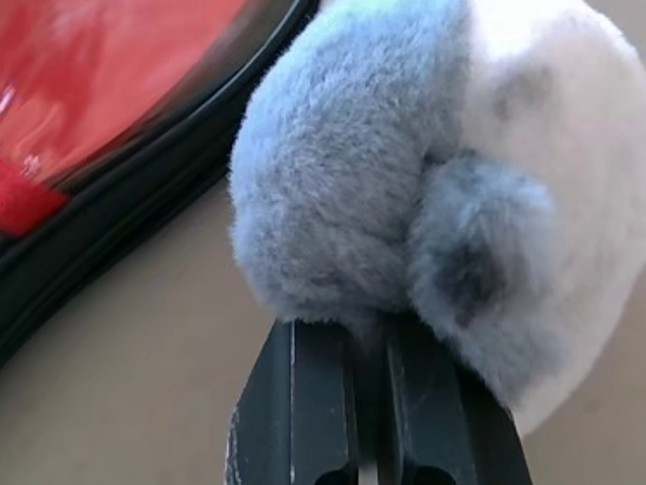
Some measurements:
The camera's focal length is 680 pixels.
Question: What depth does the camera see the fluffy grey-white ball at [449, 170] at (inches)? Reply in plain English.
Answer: The fluffy grey-white ball at [449, 170] sits 3.5 inches from the camera.

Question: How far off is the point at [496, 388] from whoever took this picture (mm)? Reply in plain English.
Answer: The camera sees the point at [496, 388] at a depth of 92 millimetres.

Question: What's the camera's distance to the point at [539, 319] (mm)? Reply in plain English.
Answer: The estimated depth of the point at [539, 319] from the camera is 93 millimetres.

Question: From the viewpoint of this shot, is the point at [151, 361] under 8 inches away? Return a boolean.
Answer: true

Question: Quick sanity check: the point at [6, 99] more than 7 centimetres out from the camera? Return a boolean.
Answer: true

